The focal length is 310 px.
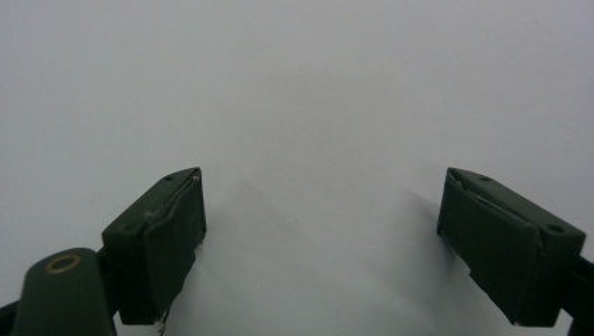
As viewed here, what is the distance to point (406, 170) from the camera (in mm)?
118

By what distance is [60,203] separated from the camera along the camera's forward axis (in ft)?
0.362

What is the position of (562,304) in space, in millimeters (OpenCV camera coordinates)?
(54, 28, 62)

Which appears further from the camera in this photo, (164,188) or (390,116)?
(390,116)

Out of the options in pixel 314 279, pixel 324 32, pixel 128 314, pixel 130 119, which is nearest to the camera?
pixel 128 314

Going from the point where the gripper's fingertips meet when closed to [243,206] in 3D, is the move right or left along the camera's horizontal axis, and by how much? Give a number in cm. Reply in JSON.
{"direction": "left", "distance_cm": 2.8}

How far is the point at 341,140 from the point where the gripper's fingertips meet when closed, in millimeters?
22

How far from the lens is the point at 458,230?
84mm

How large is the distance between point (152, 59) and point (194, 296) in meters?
0.110

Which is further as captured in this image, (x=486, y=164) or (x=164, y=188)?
(x=486, y=164)

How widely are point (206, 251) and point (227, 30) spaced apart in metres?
0.110

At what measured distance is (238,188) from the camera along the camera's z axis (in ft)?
0.370

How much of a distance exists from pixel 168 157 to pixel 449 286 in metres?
0.110

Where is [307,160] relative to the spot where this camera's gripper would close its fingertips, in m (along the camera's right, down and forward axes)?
(-0.005, -0.009, 0.006)

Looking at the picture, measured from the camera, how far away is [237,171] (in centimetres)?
11.6

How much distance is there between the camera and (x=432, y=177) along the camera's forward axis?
4.61 inches

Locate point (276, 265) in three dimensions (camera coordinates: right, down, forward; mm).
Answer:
(-7, 32, 100)

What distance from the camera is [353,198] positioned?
11.1cm

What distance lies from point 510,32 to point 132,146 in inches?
7.62

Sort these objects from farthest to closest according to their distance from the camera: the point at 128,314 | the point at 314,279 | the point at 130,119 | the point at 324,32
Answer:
the point at 324,32 → the point at 130,119 → the point at 314,279 → the point at 128,314

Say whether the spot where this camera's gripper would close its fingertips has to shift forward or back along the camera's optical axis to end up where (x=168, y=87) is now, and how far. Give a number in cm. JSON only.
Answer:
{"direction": "forward", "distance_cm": 2.3}

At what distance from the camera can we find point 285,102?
13.1cm

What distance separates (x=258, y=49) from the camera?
0.146 m

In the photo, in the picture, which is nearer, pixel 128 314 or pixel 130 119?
pixel 128 314

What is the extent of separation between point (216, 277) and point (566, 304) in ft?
0.291

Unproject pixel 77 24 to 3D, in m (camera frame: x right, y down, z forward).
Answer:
(-0.113, -0.074, 0.156)

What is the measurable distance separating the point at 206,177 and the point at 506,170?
0.383ft
